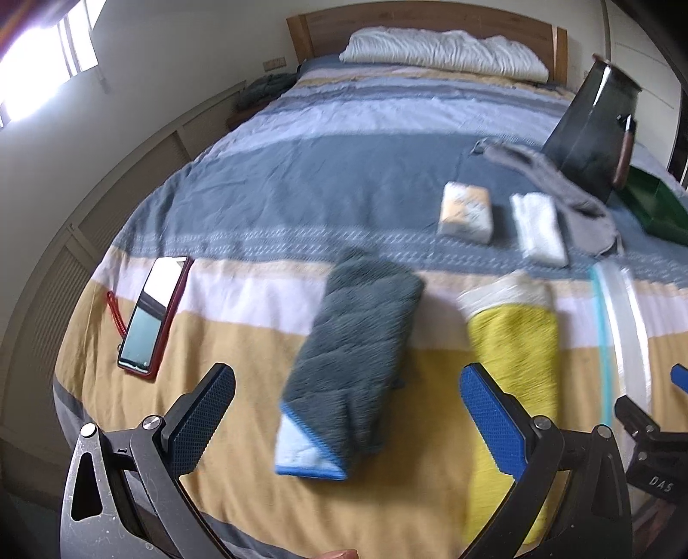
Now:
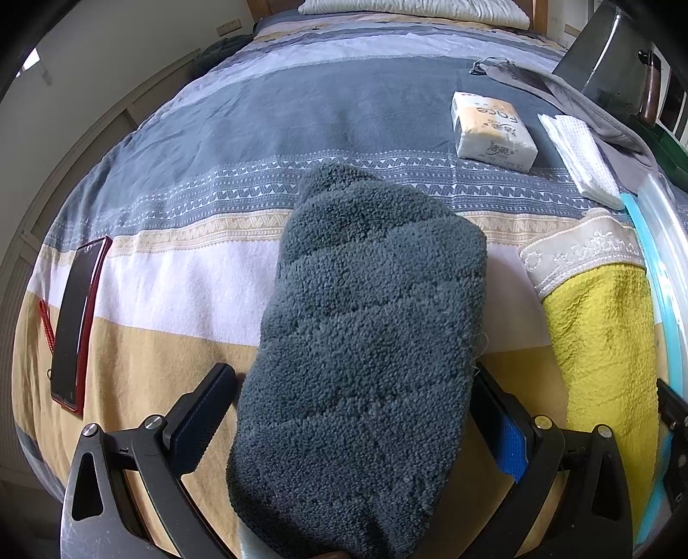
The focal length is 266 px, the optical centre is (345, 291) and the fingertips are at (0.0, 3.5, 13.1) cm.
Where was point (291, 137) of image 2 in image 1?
[334, 212]
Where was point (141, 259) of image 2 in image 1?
[227, 279]
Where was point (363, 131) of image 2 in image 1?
[380, 213]
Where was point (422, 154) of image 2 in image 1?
[415, 233]
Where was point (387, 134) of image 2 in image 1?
[395, 216]
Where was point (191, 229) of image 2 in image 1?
[265, 265]
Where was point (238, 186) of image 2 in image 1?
[299, 243]
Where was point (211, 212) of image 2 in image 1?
[281, 257]
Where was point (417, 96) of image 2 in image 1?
[423, 182]
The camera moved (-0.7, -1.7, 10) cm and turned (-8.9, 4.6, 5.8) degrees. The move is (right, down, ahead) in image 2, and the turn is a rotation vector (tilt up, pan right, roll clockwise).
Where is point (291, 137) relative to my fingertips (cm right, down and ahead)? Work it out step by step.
Match in image 1: (334, 212)
Lens distortion: too large to triangulate
Depth by eye ≈ 17.0 cm
Right of the camera ≈ -4.0 cm
Down from the camera ≈ -11.4 cm
Offset = (right, down, depth) − fingertips = (-4.0, -11.4, 17.0) − (0.0, 3.5, 13.1) = (-4.0, -14.9, 3.9) cm
If I closed now, would that point be between the fingertips? no
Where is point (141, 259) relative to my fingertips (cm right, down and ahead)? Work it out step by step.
Match in image 1: (227, 279)
Lens distortion: too large to triangulate
Depth by eye ≈ 14.1 cm
Right of the camera ≈ -13.9 cm
Down from the camera ≈ -2.2 cm
Offset = (right, down, depth) − fingertips = (-13.9, -2.2, 14.1) − (0.0, 3.5, 13.1) = (-13.9, -5.7, 1.0) cm
If I closed now, would that point be between the fingertips? no
